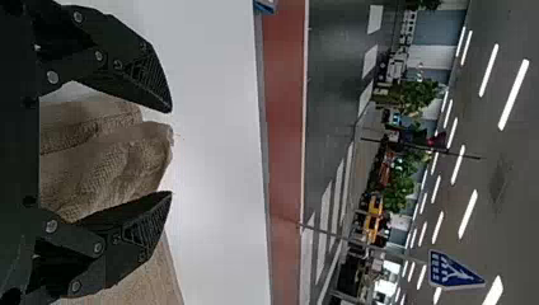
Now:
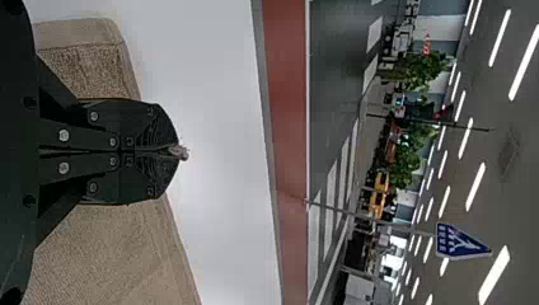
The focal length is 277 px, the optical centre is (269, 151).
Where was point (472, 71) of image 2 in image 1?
[463, 99]
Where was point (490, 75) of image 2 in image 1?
[480, 104]
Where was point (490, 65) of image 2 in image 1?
[480, 95]
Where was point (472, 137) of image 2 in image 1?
[464, 164]
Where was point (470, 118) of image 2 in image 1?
[462, 146]
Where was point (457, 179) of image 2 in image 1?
[450, 205]
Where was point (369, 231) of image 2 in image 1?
[362, 256]
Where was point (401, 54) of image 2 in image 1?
[395, 80]
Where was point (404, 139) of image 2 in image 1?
[398, 163]
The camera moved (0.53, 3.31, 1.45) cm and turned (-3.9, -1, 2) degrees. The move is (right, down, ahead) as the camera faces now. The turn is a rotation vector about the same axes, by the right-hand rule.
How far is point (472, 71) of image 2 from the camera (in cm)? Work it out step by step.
In image 1: (463, 99)
Lens distortion: small
Corrected for the turn = (463, 99) rotated by (3.9, 1, -2) degrees = (471, 71)
Parallax in x = 471 − 472 = -1 px, too small to triangulate
Depth by eye ≈ 862.5 cm
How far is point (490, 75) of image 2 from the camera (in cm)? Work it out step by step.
In image 1: (480, 104)
Lens distortion: small
Corrected for the turn = (480, 104) rotated by (3.9, 1, -2) degrees = (489, 76)
Parallax in x = 489 − 490 = -1 px, too small to triangulate
Depth by eye ≈ 666.4 cm
